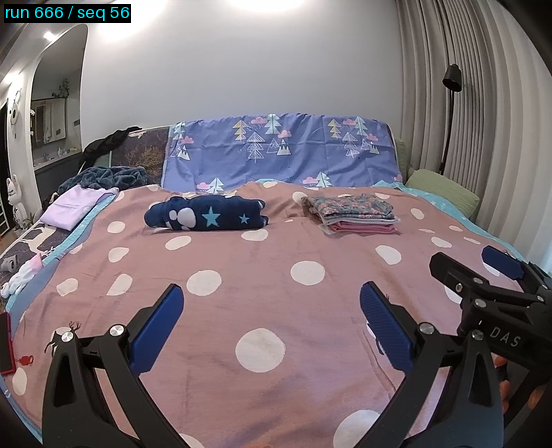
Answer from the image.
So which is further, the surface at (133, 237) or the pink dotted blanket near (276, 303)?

surface at (133, 237)

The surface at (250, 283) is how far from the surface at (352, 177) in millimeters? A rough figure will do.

1023

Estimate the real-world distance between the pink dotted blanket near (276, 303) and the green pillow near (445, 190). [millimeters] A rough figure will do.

1184

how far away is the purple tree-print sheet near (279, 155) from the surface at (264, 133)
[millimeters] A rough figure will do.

167

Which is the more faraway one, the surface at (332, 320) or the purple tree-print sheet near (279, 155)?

purple tree-print sheet near (279, 155)

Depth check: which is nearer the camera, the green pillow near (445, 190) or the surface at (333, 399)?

surface at (333, 399)

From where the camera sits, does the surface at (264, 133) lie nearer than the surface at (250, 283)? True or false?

False.

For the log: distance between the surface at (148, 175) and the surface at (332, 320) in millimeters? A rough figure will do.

1279

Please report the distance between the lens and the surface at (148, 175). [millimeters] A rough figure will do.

1121

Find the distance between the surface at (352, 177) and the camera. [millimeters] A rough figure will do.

1183

